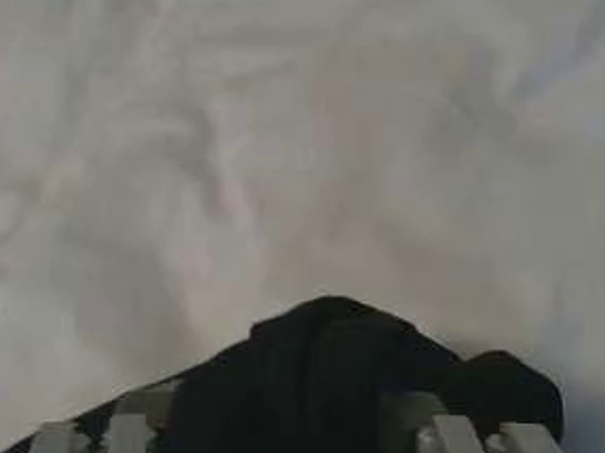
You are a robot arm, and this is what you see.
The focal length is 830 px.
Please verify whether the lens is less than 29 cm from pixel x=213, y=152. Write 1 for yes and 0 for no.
0
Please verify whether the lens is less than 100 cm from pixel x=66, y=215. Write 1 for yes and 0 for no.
1
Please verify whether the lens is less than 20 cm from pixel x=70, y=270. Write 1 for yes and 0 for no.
0
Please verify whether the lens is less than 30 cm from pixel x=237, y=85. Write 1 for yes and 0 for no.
0
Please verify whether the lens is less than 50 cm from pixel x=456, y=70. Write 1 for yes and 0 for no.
1
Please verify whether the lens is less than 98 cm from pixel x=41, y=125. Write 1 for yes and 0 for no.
1
